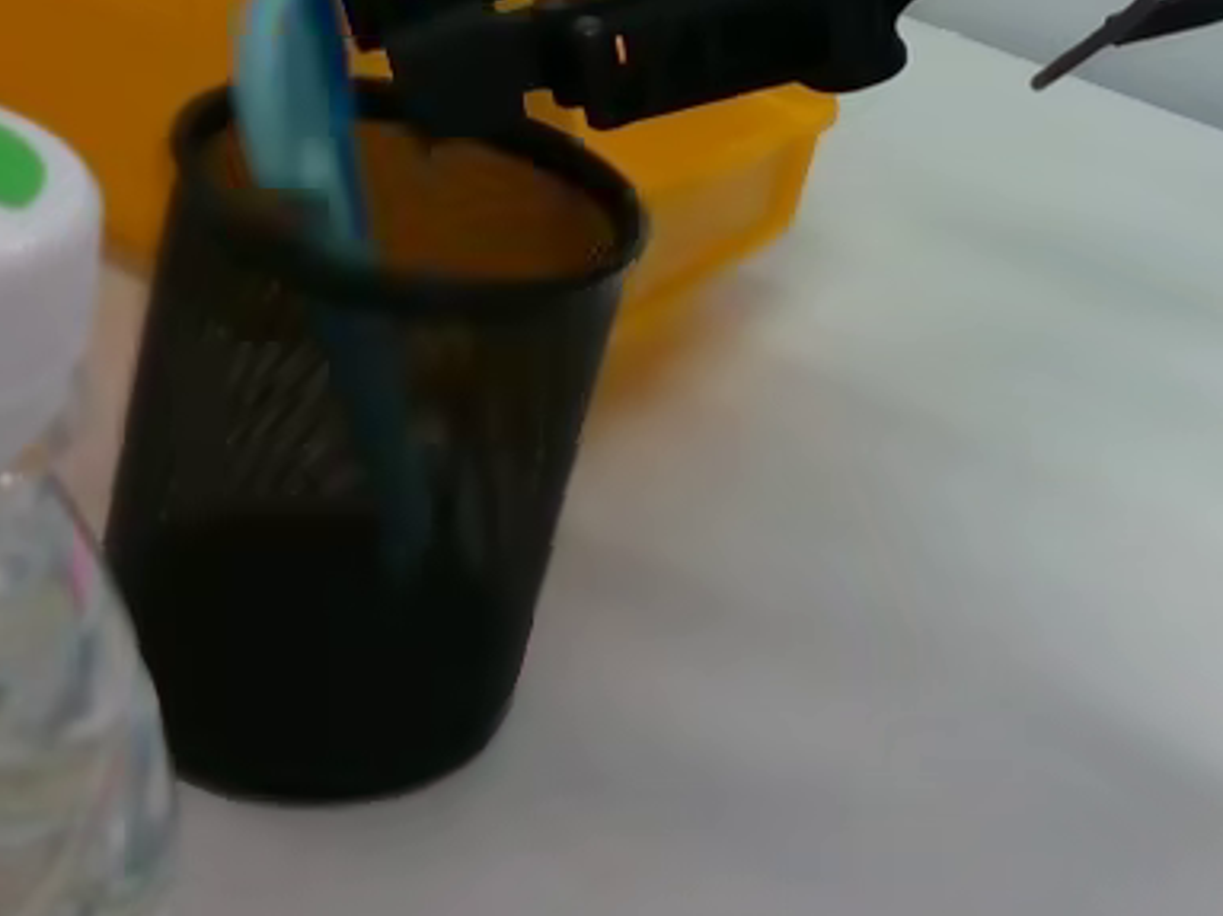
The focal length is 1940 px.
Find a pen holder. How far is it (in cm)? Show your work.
Pixel: (324, 563)
Opposite edges: (133, 410), (565, 483)
Span in the image = √((565 − 133)² + (483 − 410)²) = 438 px
Real span ≈ 7.3 cm
Depth = focal length × real span ÷ span in the image = 1940 × 7.3 ÷ 438 = 32.3 cm
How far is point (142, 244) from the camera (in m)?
0.493
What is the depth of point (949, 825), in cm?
37.9
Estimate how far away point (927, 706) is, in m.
0.412
